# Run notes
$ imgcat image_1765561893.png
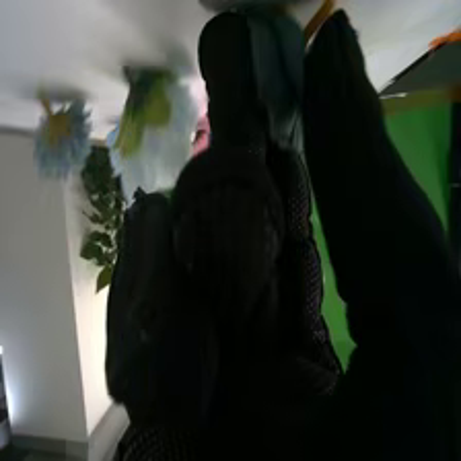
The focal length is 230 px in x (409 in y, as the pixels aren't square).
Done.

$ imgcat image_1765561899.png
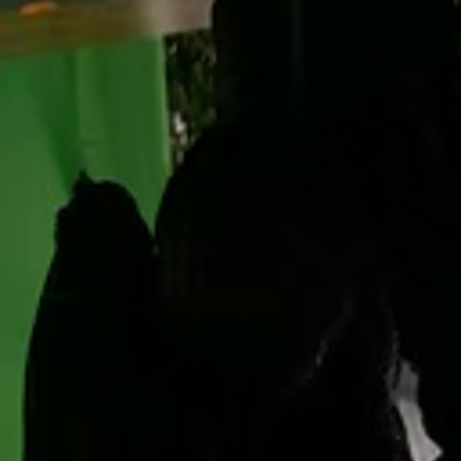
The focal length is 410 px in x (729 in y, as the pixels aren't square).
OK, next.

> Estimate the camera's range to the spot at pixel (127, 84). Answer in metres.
1.35 metres
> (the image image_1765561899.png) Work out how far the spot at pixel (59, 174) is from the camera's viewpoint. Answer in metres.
1.21 metres
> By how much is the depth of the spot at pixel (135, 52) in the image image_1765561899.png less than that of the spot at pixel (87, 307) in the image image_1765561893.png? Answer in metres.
1.12 metres
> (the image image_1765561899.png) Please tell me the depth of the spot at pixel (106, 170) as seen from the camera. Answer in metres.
1.32 metres
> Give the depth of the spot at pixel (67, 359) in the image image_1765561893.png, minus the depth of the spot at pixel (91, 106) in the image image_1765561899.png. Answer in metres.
1.13 metres
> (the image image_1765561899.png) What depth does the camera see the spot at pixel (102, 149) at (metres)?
1.31 metres
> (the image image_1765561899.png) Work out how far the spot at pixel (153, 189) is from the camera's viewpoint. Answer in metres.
1.42 metres
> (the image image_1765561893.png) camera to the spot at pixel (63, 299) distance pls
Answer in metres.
2.37 metres
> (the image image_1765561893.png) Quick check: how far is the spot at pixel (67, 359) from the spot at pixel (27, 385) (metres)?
0.50 metres
